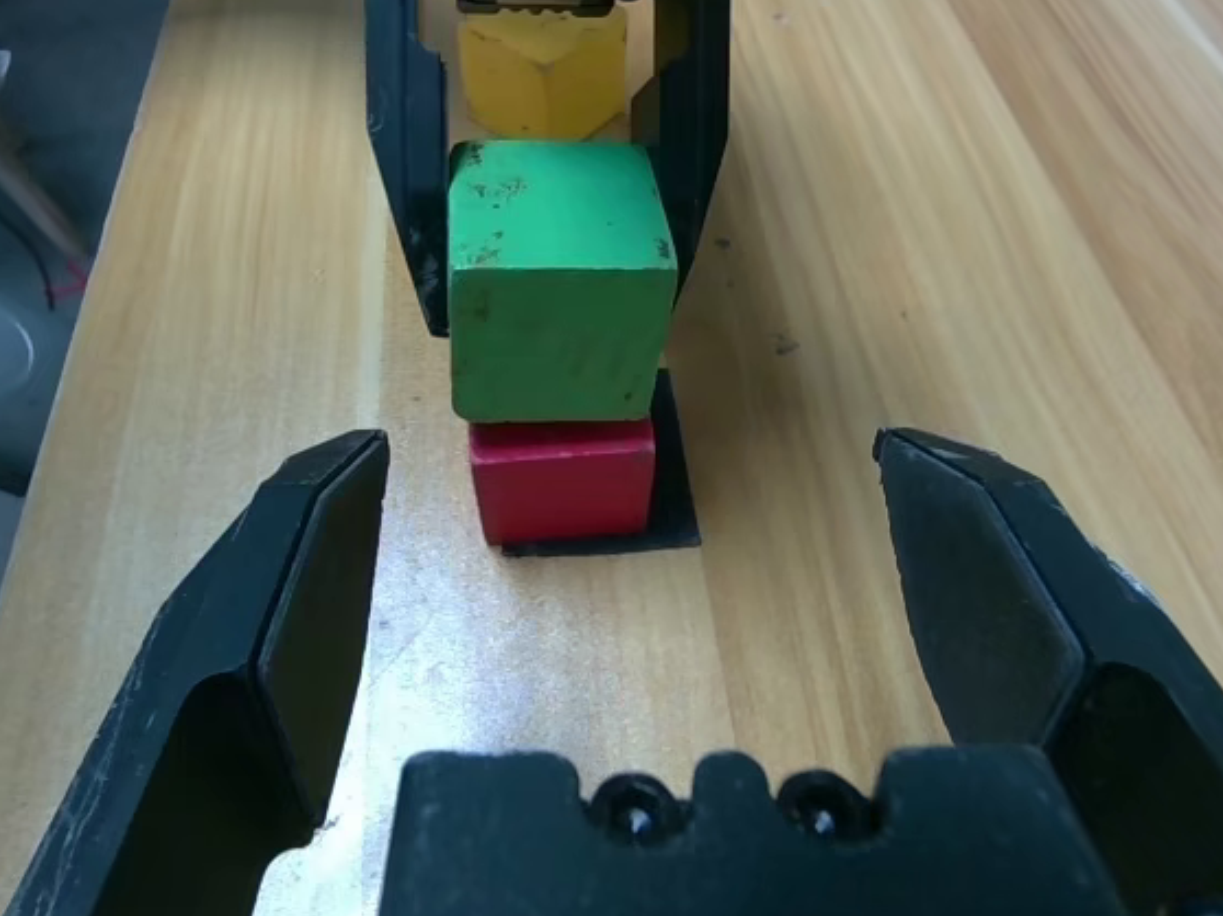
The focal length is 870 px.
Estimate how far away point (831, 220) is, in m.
0.269
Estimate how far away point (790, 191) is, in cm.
27.7
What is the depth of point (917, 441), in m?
0.114
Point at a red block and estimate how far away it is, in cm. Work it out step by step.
Position in the image: (559, 476)
Opposite edges: (475, 485), (654, 479)
Size in the image = √((654 - 475)² + (485 - 479)²) = 179 px
Real size ≈ 3.9 cm
Distance from the camera = focal length · real size / size in the image = 870 · 3.9 / 179 = 19.0 cm
